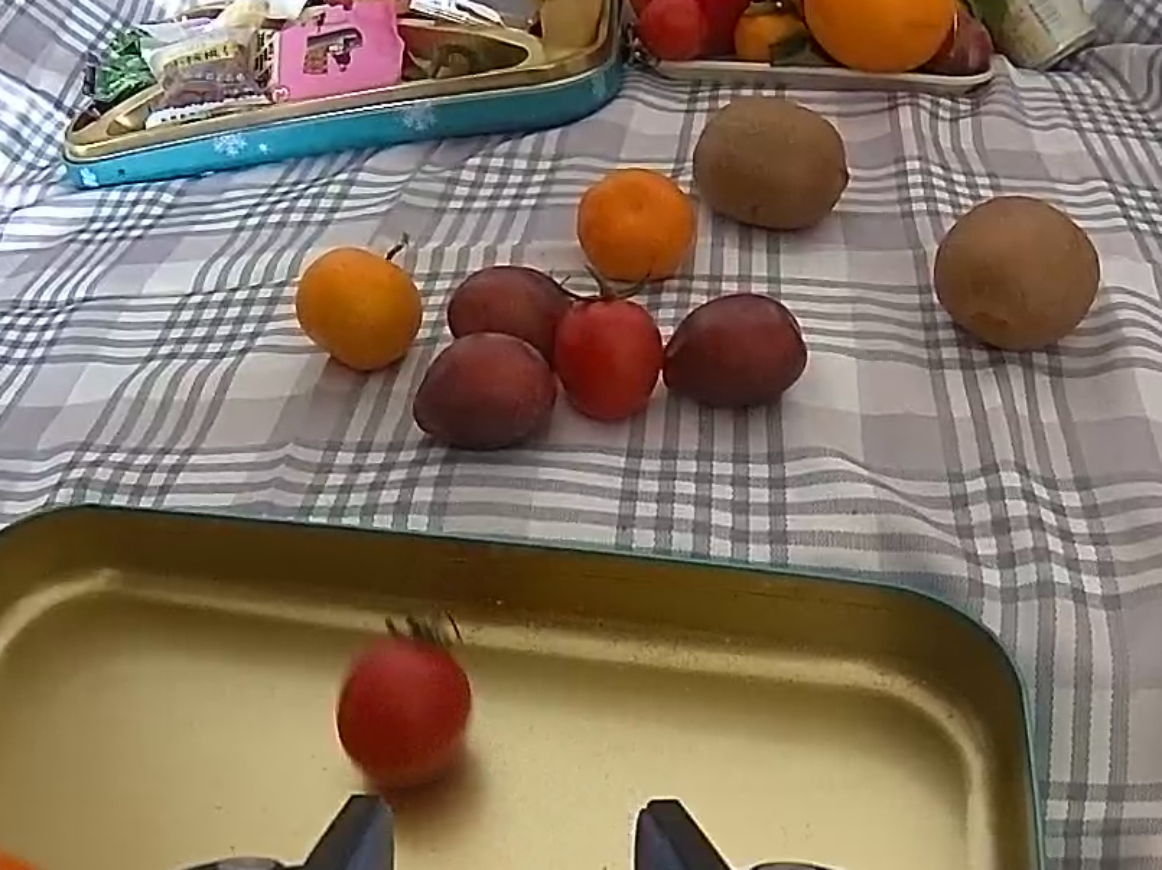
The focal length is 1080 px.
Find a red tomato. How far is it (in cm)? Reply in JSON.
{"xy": [404, 713], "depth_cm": 25.8}
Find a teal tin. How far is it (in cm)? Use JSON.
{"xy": [347, 133], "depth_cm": 49.1}
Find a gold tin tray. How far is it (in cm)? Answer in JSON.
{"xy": [780, 667], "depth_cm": 28.5}
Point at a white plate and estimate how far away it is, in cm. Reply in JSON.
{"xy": [823, 75], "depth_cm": 47.6}
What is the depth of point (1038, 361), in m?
0.329
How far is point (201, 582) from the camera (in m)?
0.325
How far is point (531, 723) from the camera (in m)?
0.286
